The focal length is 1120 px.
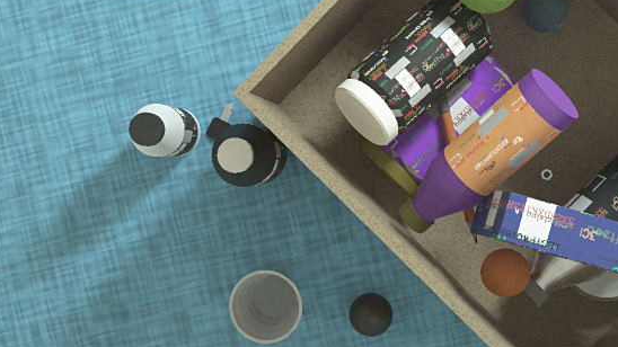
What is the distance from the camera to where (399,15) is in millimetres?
1098

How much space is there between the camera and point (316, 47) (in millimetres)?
1002

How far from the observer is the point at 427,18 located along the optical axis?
3.119 ft

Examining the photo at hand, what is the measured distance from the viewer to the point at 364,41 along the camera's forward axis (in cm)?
110.1

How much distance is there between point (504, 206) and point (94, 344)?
47.2 centimetres

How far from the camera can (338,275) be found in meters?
1.110

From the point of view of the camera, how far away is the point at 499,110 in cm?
90.0

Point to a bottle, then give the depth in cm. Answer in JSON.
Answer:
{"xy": [165, 131], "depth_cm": 99.9}

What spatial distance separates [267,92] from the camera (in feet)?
3.218

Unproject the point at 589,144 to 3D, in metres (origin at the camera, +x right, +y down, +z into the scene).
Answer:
(0.269, -0.027, 1.085)

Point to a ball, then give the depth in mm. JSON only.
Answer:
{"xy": [505, 273], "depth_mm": 974}

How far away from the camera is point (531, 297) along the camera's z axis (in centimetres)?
99.9

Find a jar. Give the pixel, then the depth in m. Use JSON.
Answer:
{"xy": [414, 69], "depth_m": 0.931}

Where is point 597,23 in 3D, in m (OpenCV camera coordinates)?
(0.275, -0.143, 1.083)
